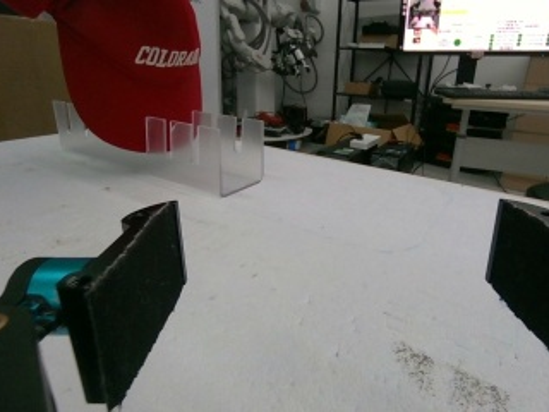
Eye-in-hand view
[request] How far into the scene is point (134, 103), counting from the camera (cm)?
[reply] About 40.1 centimeters.
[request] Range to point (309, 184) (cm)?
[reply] About 40.4 centimeters.
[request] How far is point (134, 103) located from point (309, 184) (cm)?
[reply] About 20.4 centimeters.
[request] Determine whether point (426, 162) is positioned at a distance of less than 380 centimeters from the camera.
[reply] Yes.
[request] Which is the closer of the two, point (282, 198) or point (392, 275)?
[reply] Point (392, 275).
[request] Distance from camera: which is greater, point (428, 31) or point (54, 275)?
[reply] Point (428, 31).
